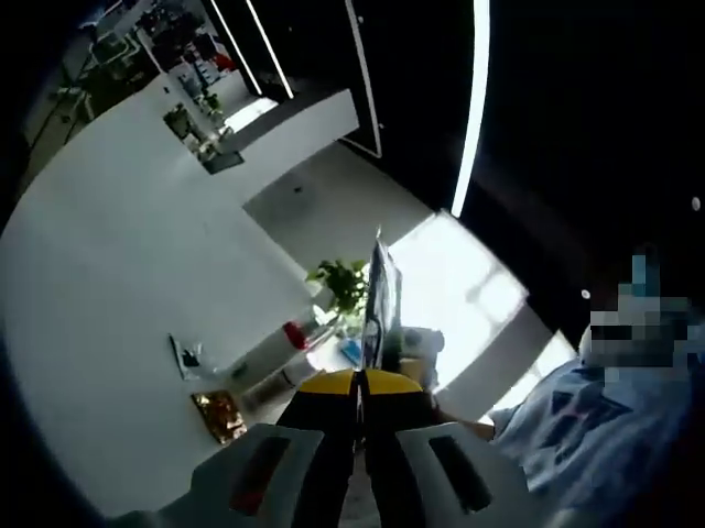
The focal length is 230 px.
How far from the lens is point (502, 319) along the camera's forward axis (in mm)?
2327

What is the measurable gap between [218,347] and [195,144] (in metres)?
3.71

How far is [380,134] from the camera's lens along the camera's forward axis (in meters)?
3.34

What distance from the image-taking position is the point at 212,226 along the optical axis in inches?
23.25

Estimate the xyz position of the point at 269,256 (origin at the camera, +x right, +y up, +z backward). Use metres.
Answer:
(-0.431, 0.033, -1.097)

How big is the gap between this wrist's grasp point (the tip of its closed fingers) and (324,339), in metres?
0.19

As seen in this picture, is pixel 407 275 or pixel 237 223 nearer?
pixel 237 223

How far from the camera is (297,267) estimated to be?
1.81 m

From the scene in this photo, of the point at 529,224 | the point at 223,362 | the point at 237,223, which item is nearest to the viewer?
the point at 223,362

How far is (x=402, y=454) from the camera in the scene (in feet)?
0.15

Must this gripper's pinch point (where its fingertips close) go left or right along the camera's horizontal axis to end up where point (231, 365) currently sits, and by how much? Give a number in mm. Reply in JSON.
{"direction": "left", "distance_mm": 167}

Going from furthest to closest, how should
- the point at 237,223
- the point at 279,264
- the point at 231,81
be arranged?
the point at 231,81 > the point at 279,264 > the point at 237,223

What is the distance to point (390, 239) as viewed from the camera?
9.824 feet

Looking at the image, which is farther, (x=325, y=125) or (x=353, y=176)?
(x=353, y=176)

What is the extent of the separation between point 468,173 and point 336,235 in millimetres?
1843

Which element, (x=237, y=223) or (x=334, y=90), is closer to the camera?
(x=237, y=223)

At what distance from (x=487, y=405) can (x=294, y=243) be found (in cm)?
319.4

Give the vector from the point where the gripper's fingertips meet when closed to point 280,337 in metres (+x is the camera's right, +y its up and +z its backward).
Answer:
(-0.090, -0.039, -0.138)

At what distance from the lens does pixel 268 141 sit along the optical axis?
2.49m

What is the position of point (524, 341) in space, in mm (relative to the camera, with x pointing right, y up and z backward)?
(2000, -930, -2135)

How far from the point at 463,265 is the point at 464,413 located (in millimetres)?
1776

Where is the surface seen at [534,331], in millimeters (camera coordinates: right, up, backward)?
(2170, -832, -2147)

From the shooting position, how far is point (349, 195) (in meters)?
3.34

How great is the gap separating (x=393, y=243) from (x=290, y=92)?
370.2 cm

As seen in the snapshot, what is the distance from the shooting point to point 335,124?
292.9 cm

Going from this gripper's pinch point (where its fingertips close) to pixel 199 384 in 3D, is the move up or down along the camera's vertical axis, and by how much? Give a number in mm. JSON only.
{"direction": "down", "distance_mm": 90}

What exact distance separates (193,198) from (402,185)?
3138mm
